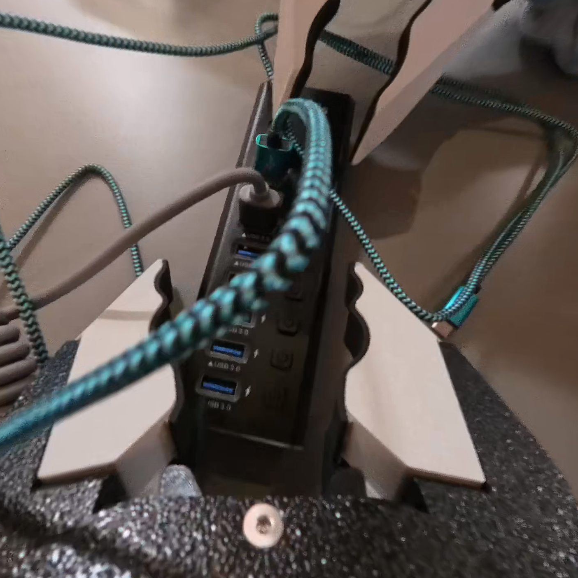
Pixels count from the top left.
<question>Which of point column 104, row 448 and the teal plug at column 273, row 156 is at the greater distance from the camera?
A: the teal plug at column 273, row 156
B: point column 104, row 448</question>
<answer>A</answer>
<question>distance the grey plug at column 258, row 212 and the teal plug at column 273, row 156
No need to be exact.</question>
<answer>1 inch</answer>
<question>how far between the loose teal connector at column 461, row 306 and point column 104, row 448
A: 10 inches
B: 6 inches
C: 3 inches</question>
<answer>B</answer>
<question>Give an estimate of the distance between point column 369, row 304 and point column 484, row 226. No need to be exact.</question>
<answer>4 inches</answer>
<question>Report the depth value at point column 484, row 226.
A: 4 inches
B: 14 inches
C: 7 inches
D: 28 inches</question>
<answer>C</answer>
